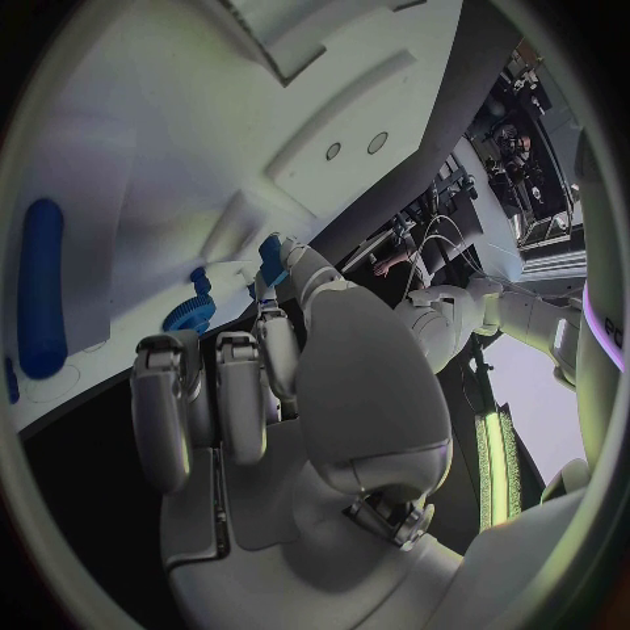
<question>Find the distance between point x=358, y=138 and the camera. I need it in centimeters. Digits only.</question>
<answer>10.0</answer>
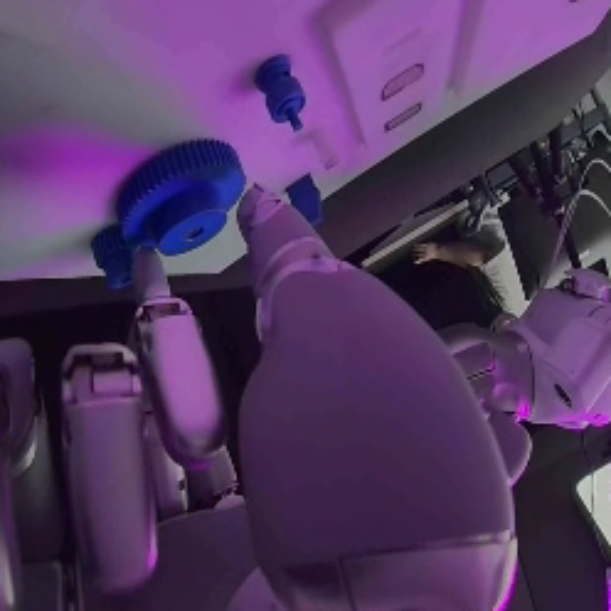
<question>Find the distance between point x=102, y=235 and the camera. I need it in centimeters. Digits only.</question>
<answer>13.3</answer>
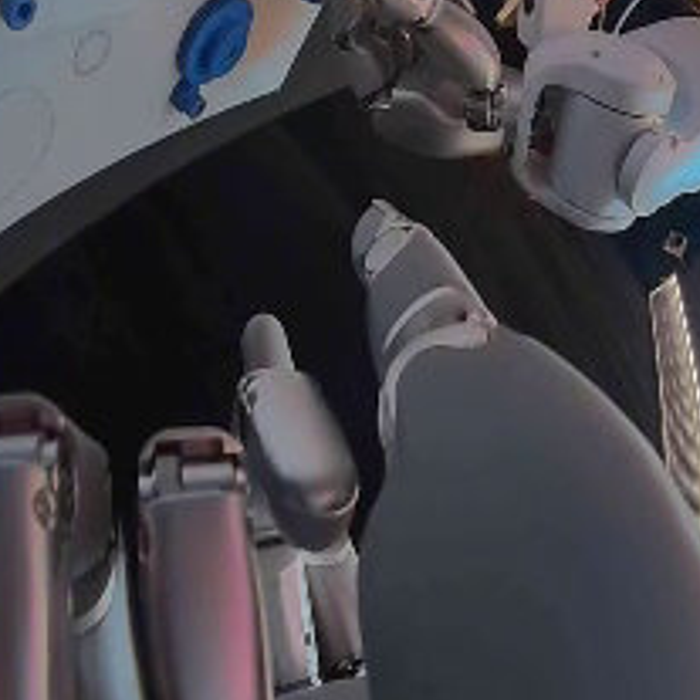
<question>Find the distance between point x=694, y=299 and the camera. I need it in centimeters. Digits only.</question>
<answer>216.3</answer>
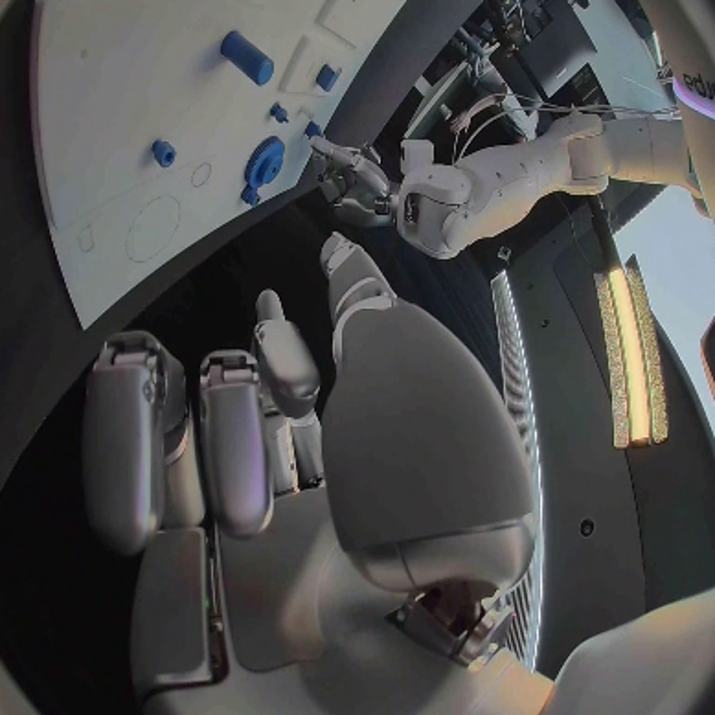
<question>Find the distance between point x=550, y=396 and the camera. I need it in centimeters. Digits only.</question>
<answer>135.6</answer>
